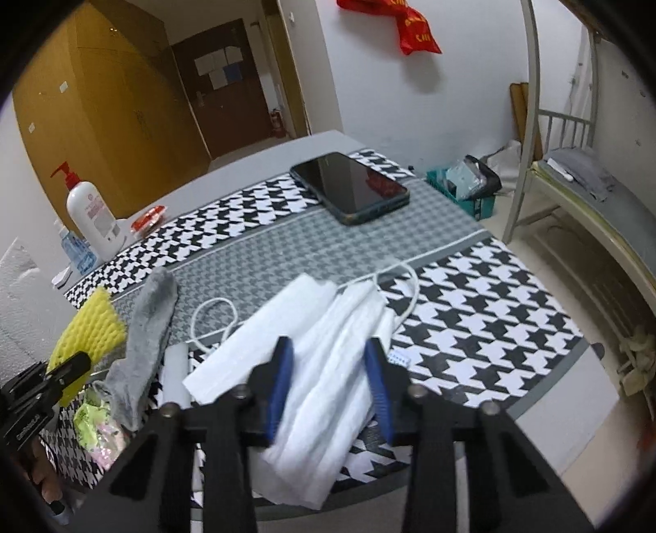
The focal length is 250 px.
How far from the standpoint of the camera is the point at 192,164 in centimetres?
234.9

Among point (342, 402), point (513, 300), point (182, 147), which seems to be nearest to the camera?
point (342, 402)

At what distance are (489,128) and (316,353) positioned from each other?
6.397ft

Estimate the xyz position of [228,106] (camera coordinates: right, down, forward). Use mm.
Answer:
(-1411, -2446, 2744)

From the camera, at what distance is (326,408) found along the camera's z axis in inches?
3.66

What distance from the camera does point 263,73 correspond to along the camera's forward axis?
254.6 centimetres

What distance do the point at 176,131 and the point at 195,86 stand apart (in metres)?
1.182

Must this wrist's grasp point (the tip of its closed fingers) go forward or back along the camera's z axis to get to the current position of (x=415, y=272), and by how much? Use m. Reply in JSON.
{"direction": "forward", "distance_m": 0.047}

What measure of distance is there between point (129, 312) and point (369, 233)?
265 millimetres

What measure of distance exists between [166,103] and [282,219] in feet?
9.345

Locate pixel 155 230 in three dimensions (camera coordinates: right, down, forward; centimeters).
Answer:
(-27.0, -7.6, 32.1)

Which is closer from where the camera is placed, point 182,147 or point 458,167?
point 458,167

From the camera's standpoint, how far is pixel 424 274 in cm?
17.3

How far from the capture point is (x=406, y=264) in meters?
0.183

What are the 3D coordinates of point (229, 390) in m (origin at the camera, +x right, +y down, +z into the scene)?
(-0.035, 0.039, 0.077)

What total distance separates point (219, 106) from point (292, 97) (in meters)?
1.444

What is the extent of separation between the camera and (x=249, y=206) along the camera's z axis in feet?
0.958

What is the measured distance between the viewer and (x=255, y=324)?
0.132 meters

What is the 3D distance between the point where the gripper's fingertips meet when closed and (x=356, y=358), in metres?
0.018

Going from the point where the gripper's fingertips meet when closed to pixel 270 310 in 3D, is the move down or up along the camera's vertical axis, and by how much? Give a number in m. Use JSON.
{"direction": "up", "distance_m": 0.019}

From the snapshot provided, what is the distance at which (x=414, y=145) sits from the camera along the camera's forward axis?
1268 mm

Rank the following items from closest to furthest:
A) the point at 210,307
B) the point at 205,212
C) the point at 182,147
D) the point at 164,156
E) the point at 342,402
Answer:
the point at 342,402 → the point at 210,307 → the point at 205,212 → the point at 164,156 → the point at 182,147

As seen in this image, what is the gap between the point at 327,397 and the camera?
3.80 inches

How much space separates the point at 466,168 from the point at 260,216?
146.6 cm

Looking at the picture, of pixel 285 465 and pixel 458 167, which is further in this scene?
pixel 458 167

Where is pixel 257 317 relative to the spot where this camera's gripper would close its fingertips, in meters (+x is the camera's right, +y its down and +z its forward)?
(-0.040, -0.015, 0.006)

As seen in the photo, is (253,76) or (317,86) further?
(253,76)
